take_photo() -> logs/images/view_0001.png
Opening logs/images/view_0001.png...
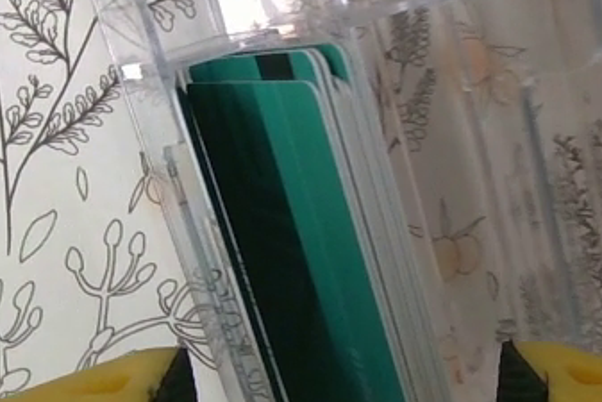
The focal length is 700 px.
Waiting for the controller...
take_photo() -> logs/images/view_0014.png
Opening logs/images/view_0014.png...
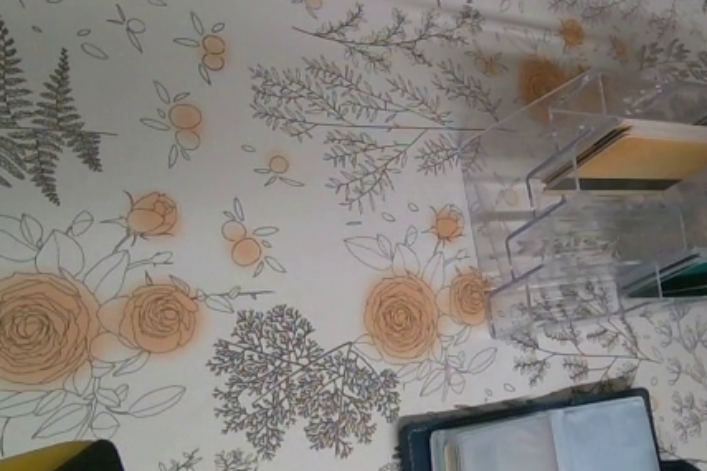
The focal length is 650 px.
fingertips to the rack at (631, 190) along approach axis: 235 millimeters
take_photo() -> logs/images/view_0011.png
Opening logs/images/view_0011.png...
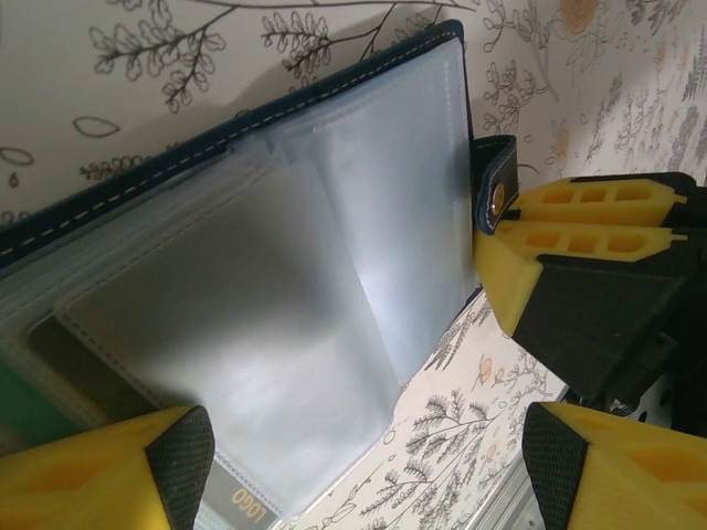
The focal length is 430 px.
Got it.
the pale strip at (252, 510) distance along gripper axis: 6 millimeters
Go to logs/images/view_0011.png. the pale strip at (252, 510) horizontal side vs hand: Left
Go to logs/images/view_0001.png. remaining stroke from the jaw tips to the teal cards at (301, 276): 30 millimeters
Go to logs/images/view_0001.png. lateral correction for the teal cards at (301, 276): Left: 8 millimeters
